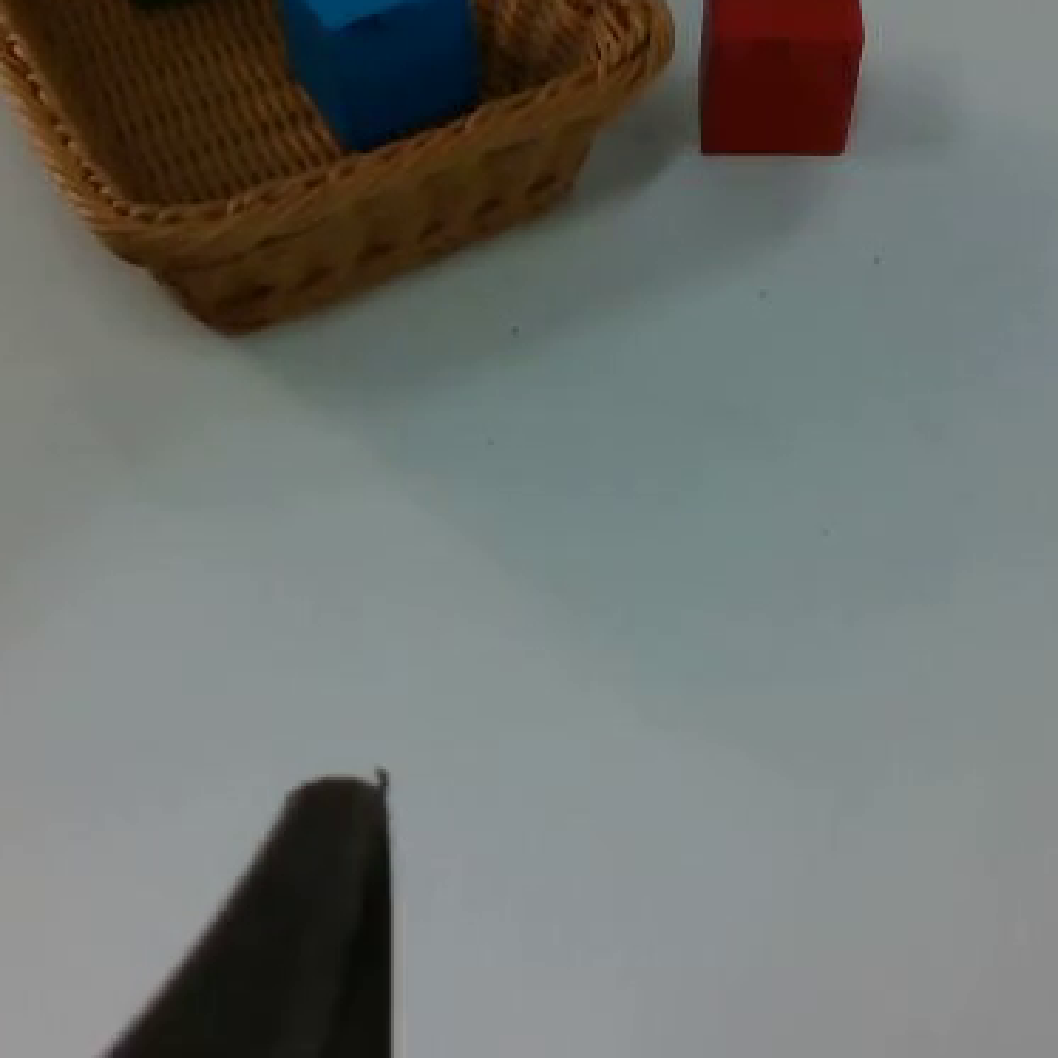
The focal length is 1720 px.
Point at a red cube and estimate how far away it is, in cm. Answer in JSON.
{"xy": [784, 15], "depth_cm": 56.0}
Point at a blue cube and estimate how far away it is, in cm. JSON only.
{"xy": [375, 7], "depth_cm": 54.8}
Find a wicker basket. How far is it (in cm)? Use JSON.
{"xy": [174, 129], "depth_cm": 59.7}
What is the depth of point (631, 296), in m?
0.548
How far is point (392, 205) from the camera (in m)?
0.520
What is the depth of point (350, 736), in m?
0.446
